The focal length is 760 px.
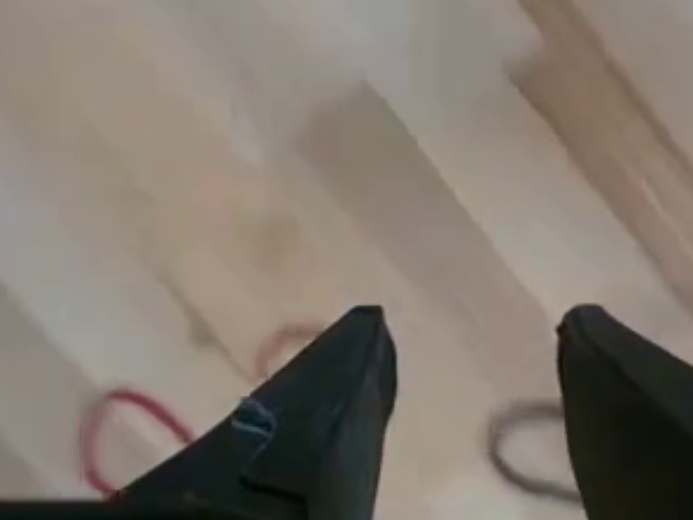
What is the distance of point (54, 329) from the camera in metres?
0.256

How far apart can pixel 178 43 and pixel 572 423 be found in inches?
6.32

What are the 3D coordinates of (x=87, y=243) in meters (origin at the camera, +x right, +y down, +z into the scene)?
(-0.079, -0.005, 0.242)

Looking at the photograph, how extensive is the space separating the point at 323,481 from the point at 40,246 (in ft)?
0.678

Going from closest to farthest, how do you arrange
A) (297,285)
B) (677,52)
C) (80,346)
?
1. (677,52)
2. (297,285)
3. (80,346)

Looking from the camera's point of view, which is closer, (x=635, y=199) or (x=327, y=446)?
(x=327, y=446)

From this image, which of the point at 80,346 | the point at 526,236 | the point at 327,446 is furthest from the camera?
the point at 80,346

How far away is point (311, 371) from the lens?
3.27 inches

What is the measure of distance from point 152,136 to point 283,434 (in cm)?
17.1

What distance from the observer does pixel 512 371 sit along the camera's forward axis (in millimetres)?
224

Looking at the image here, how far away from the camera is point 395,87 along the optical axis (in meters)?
0.203

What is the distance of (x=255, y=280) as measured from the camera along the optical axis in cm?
23.3

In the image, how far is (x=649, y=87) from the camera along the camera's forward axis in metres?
0.188

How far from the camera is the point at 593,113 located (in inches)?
7.61

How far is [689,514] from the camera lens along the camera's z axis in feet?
0.223

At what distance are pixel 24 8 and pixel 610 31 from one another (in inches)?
6.41

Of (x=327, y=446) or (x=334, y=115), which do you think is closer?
(x=327, y=446)

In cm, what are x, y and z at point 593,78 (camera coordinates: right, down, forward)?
(6.4, -4.7, 19.0)

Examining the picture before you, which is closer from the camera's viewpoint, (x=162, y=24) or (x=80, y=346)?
(x=162, y=24)

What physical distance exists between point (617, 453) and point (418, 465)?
0.543 ft

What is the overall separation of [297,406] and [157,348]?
0.184 meters

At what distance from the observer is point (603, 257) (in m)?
0.206

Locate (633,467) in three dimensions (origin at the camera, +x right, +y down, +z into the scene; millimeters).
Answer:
(30, 22, 79)
